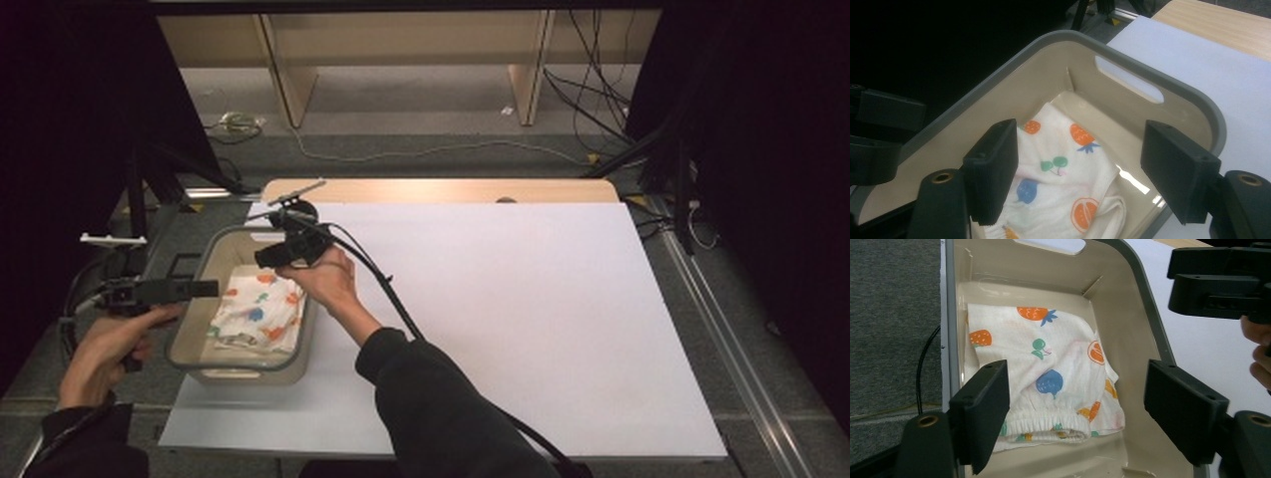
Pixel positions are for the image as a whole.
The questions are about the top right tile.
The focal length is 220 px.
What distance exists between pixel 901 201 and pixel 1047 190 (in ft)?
0.504

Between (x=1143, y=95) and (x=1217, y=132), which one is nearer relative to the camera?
(x=1217, y=132)

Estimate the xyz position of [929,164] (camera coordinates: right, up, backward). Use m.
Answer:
(-0.136, -0.046, -0.225)

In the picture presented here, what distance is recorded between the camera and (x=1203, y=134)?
156mm

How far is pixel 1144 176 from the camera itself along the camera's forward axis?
0.702 ft

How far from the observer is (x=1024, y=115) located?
0.908 ft

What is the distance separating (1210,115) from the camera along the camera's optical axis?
146 mm

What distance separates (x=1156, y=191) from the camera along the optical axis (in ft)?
0.669

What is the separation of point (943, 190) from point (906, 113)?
0.145 m

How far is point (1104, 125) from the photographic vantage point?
0.254 meters

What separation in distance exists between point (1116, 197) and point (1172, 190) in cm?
11.5

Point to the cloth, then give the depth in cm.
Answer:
(1059, 169), 22.7 cm

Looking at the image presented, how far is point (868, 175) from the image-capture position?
88mm

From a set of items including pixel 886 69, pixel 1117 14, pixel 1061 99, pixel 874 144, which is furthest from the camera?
pixel 1117 14

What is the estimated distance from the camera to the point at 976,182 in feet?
0.213

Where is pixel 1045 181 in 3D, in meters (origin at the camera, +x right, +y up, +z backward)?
(-0.014, -0.062, -0.216)

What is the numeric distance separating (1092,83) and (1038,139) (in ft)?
0.300

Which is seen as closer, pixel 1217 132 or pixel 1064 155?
pixel 1217 132
